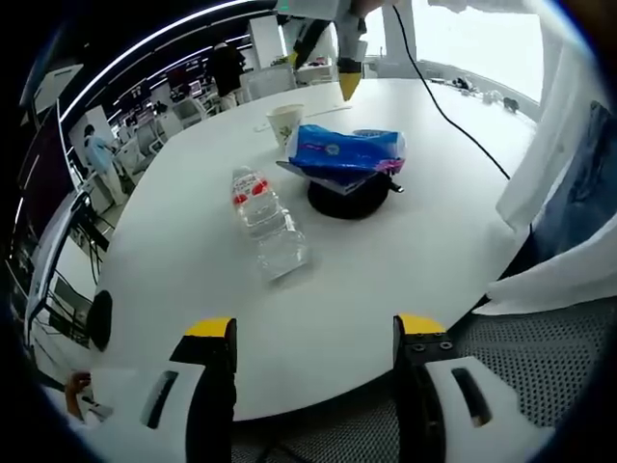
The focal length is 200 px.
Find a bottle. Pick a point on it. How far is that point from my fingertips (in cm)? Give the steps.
Where the fingertips would meet: pixel (311, 308), depth ≈ 12.4 cm
Bottle: pixel (268, 222), depth ≈ 19.0 cm
Forward = object depth - fingertip depth = 19.0 - 12.4 = 6.6 cm
Right of the fingertips ≈ -4.2 cm
Down from the fingertips ≈ -5.8 cm
Distance = √(forward² + right² + down²) = √(6.6² + (-4.2)² + (-5.8)²) = 9.7 cm
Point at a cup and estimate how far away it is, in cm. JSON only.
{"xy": [285, 118], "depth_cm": 31.8}
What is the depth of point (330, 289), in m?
0.18
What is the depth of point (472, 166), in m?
0.28
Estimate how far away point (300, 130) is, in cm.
23.2
